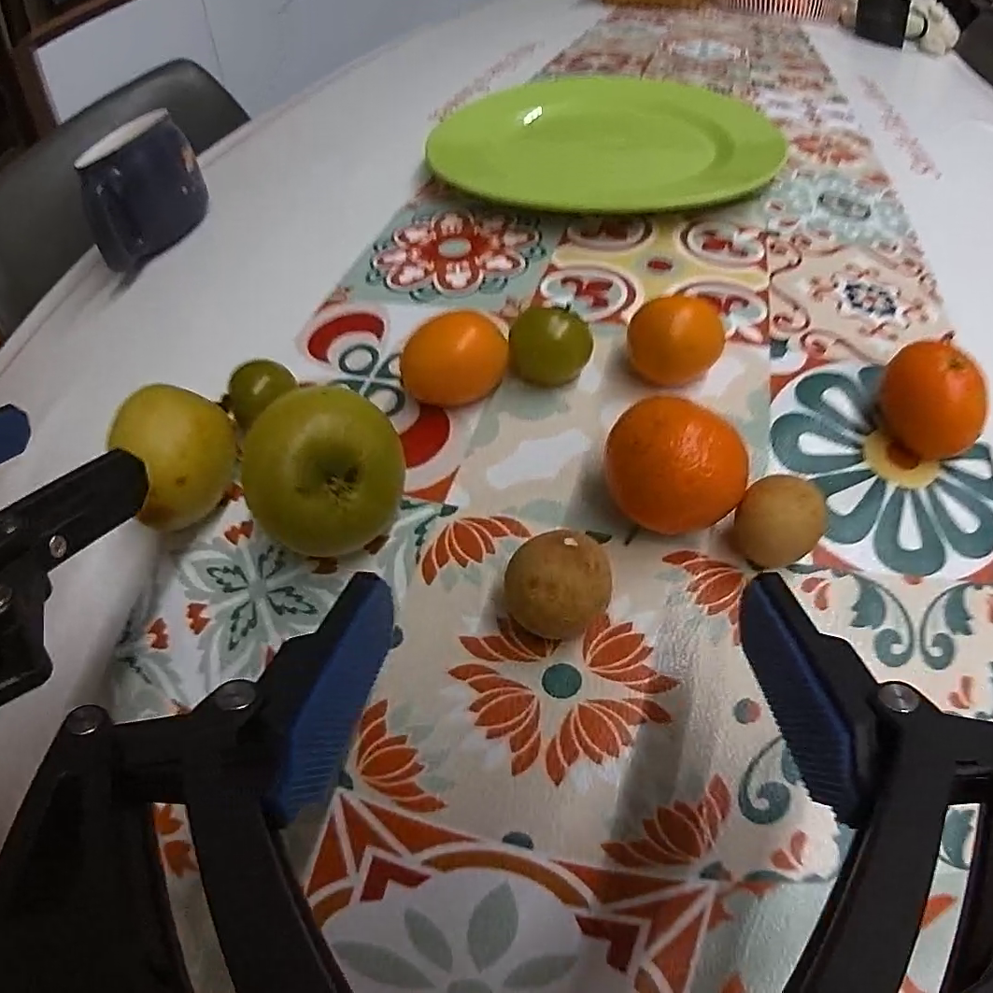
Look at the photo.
Operator: how wide would u say the orange fruit at pixel [674, 459] is
(in centimetres) Round it.
Robot: About 4 centimetres.
Operator: Am I right that the small round brown fruit at pixel [560, 581] is wider than 1 centimetre?
Robot: Yes.
Operator: The orange fruit at pixel [674, 459] or the green plate: which one is farther away from the camera?
Robot: The green plate.
